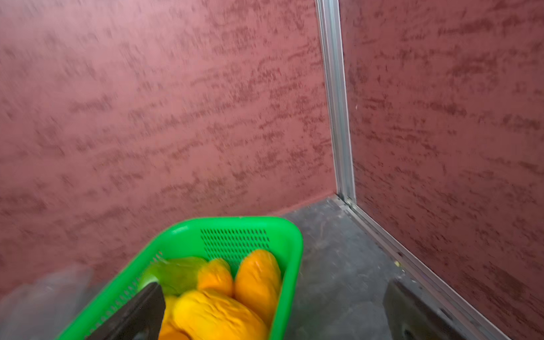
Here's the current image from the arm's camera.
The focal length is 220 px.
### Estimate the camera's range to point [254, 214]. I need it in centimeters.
55.1

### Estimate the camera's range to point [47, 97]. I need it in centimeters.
37.5

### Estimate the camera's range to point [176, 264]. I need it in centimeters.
35.8

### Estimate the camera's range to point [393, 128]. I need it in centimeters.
37.7

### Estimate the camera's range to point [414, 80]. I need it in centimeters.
31.0

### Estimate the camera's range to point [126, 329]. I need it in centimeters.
7.4

